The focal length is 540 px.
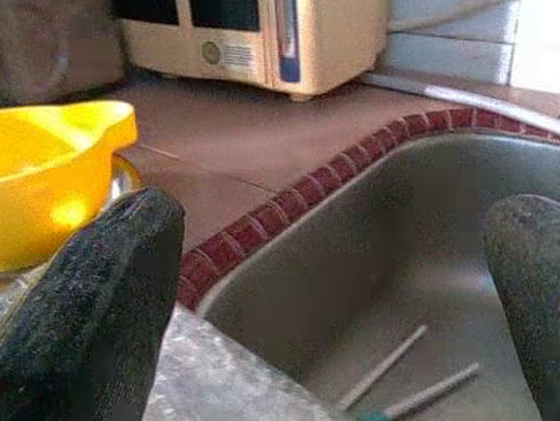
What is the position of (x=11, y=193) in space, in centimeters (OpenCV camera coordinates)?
(-11.0, -0.7, 21.9)

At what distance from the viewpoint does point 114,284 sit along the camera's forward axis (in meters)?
0.07

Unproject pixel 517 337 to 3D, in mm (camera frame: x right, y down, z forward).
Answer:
(40, 21, 90)

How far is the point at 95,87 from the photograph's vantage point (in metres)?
0.48

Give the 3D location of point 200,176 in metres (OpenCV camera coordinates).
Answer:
(-0.051, -0.022, 0.342)

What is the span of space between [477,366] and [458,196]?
0.414 ft

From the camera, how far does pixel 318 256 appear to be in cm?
33.4

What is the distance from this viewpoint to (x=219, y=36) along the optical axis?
1.372ft

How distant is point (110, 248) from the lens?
75 millimetres

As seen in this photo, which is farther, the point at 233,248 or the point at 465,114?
the point at 465,114

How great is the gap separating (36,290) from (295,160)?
0.29 m

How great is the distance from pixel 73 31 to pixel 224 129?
16.6 cm

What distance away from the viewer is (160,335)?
8.9 cm

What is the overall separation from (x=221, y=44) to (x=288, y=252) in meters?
0.20

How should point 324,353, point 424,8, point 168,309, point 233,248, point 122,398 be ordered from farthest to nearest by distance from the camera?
point 424,8, point 324,353, point 233,248, point 168,309, point 122,398

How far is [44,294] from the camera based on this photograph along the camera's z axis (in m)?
0.07

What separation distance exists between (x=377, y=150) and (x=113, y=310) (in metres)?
0.32

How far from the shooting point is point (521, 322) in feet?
0.29

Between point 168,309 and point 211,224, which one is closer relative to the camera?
point 168,309

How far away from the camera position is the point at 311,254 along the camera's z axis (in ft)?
1.07

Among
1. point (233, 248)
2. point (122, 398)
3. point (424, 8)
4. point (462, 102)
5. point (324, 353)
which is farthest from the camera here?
point (424, 8)

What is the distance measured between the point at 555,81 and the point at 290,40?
227 mm

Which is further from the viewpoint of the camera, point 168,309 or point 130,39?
point 130,39
